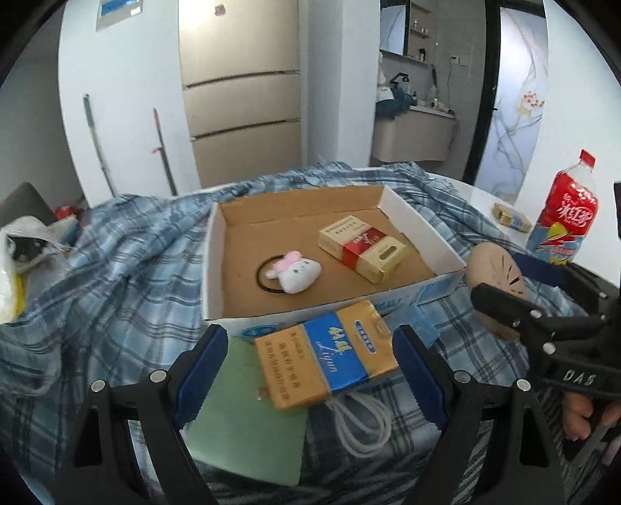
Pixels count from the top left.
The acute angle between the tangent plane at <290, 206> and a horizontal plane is 82 deg.
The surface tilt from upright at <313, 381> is 87 deg.
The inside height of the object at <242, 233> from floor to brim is 41mm.
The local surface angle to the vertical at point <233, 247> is 89 deg.
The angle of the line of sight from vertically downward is 50 deg.
